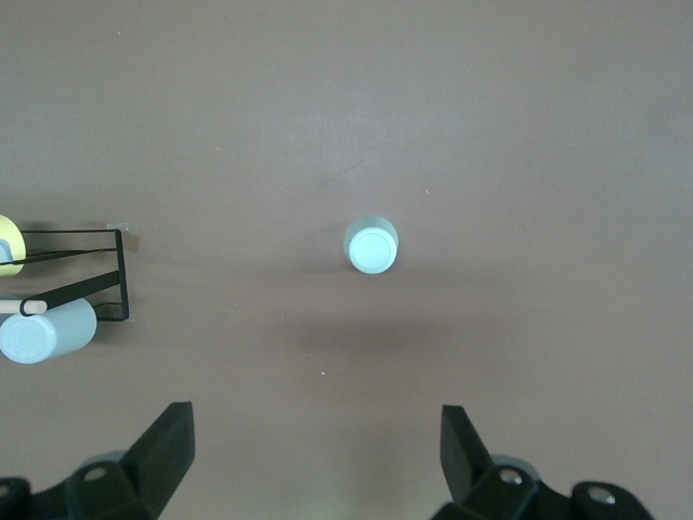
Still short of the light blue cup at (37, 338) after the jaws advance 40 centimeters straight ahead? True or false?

False

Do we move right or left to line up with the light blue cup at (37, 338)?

Left

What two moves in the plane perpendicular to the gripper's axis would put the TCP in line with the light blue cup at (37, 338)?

Left by 32.3 centimeters and down by 5.6 centimeters

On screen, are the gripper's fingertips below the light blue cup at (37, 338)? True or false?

True

